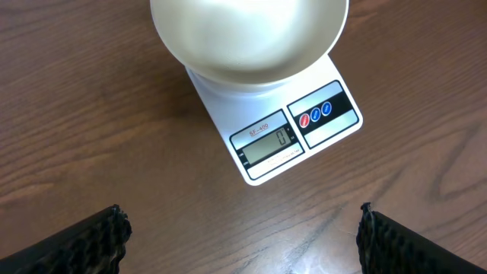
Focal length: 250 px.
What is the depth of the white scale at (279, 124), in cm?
28.4
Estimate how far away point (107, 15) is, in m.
0.315
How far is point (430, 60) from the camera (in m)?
0.307
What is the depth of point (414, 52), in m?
0.309
